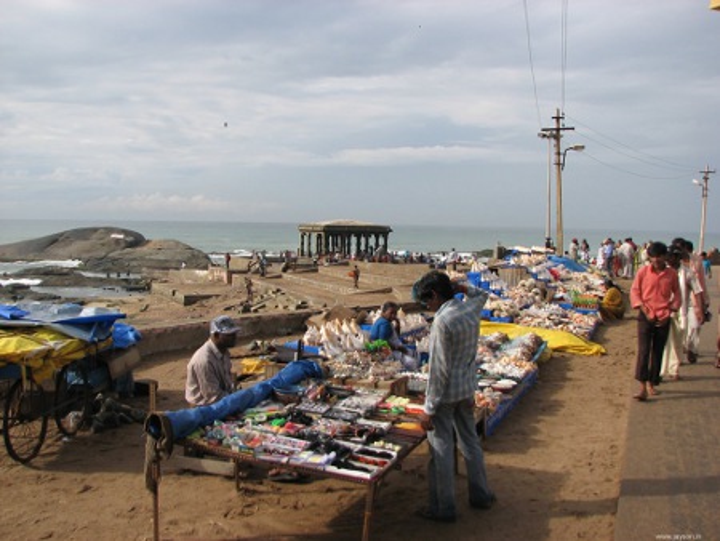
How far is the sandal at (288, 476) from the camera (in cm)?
476.6
